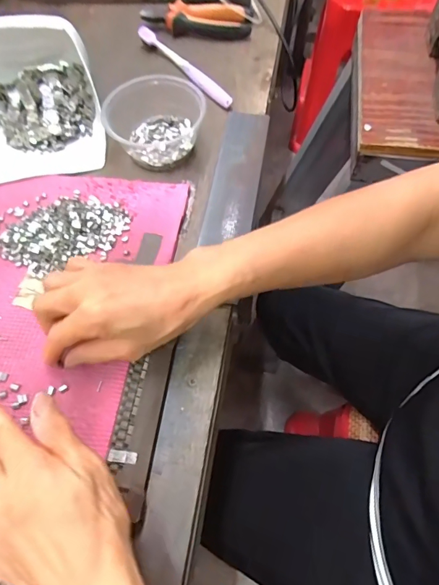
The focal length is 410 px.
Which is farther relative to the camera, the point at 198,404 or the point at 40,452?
the point at 198,404

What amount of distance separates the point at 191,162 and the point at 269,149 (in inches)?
42.70

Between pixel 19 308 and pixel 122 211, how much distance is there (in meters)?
0.135

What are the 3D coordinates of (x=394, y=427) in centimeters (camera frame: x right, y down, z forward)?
(18.2, 14.1, 42.5)

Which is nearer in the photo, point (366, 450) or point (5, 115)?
point (5, 115)

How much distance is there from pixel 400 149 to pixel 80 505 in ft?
1.672

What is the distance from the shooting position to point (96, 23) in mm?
592

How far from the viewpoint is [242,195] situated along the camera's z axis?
0.425 m

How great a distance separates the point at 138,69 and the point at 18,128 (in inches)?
7.48

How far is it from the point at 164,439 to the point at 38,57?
46.5 cm

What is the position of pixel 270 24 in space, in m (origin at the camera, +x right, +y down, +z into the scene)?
(0.071, -0.375, 0.572)

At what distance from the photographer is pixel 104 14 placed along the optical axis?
23.33 inches

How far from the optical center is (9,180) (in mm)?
450

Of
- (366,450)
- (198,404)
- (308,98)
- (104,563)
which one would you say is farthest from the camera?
(308,98)

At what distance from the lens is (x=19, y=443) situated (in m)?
0.258

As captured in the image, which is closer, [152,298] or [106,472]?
[106,472]

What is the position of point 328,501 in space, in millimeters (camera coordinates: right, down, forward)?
(134, 259, 506)

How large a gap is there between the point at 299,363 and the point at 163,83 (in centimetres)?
52.6

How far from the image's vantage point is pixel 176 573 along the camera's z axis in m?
0.283

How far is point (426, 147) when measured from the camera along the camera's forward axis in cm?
50.1

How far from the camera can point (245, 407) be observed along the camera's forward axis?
1041 mm

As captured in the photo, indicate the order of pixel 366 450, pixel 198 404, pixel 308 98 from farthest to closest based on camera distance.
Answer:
pixel 308 98, pixel 366 450, pixel 198 404

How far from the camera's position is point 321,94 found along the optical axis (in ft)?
4.360
